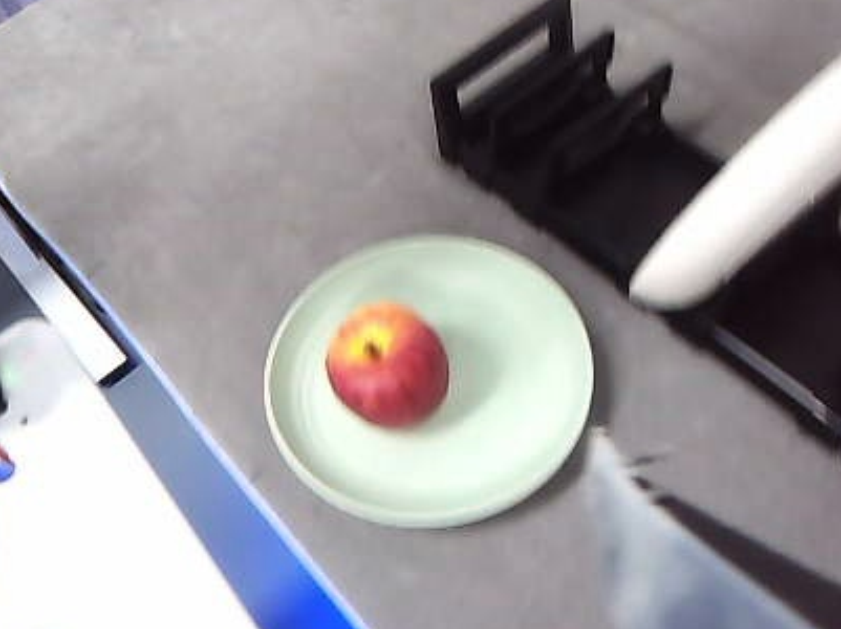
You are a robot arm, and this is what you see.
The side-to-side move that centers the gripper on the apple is 52 millimeters right.
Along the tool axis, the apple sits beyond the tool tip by 375 millimeters.
